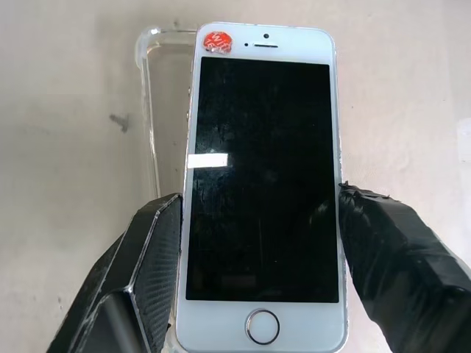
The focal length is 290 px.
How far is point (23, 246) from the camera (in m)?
0.10
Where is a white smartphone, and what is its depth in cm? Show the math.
Location: (262, 184)
Edges: (184, 187), (339, 187)
Apparent span = 339 - 184 = 155 px
True span ≈ 5.4 cm
Depth = focal length * true span / apparent span = 290 * 5.4 / 155 = 10.1 cm
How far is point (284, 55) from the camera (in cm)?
11.4
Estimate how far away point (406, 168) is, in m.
0.14
